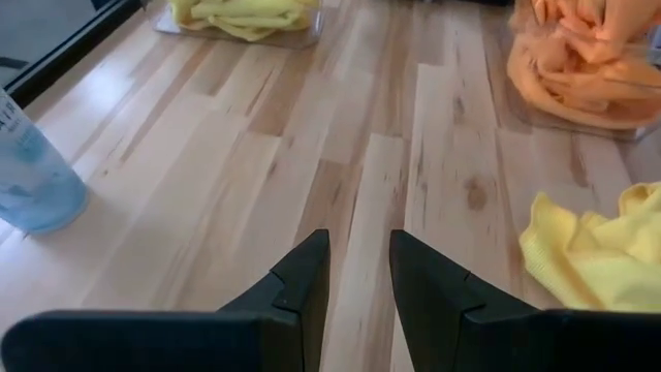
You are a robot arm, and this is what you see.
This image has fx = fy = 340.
The approach-axis offset between the TCP and the yellow towel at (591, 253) is 10.4 cm.
To point straight at the yellow towel, the robot's hand shifts in its camera picture down.
The side-to-side move that centers the gripper on the yellow towel is 16.8 cm right.
